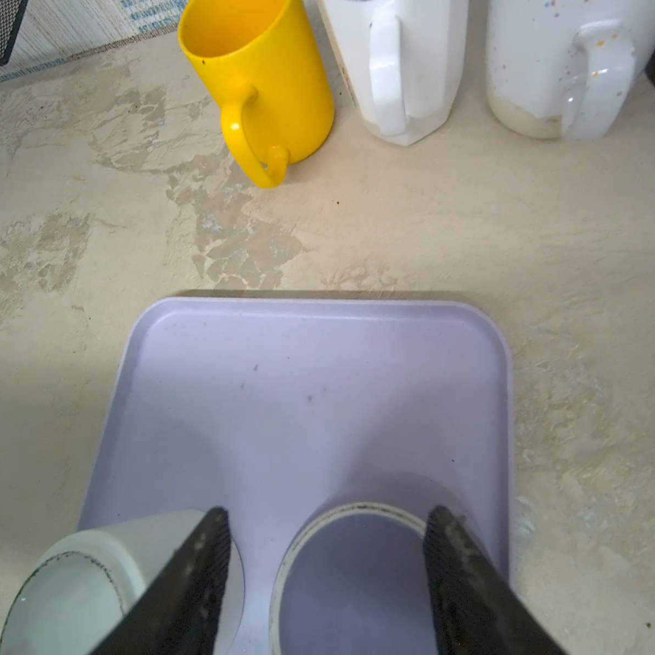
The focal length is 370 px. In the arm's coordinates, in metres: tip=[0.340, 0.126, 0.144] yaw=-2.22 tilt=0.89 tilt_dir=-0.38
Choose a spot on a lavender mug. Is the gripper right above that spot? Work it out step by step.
Lavender mug: at (354, 579)
Where the gripper would land: (359, 518)
Gap right in the picture ≈ -0.004 m
Gap up in the picture ≈ -0.018 m
Picture right, in the arm's axes = (cos(yaw), sin(yaw)) = (cos(-2.22), sin(-2.22)) = (-0.605, -0.797)
Picture up, in the arm's axes = (-sin(yaw), cos(yaw)) = (0.797, -0.605)
Move = gap right · picture right + gap up · picture up = -0.004 · (-0.605, -0.797) + (-0.018) · (0.797, -0.605) = (-0.012, 0.014) m
Target = tip + move = (0.340, 0.126) + (-0.012, 0.014) = (0.328, 0.140) m
Distance to move = √((-0.012)² + 0.014²) = 0.018 m
Lined up (within 0.02 m)? 0.018 < 0.02, so yes
